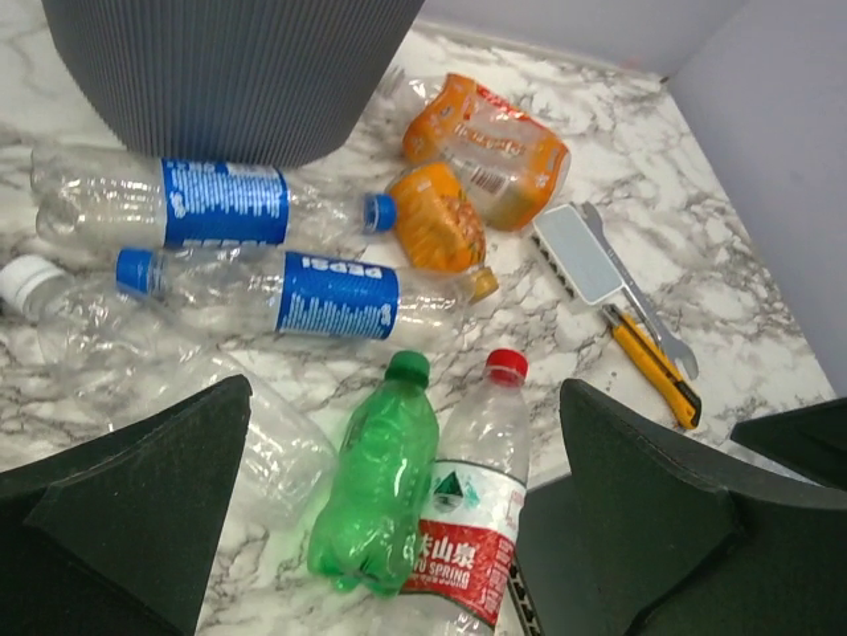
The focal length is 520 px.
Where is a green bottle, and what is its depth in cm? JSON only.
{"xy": [365, 539], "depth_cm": 27.0}
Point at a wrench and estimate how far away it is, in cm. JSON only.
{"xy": [668, 343], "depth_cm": 54.1}
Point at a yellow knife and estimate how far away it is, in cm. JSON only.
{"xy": [663, 374], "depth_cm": 50.2}
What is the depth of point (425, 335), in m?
0.377
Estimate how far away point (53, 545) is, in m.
0.071
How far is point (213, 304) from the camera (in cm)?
33.1
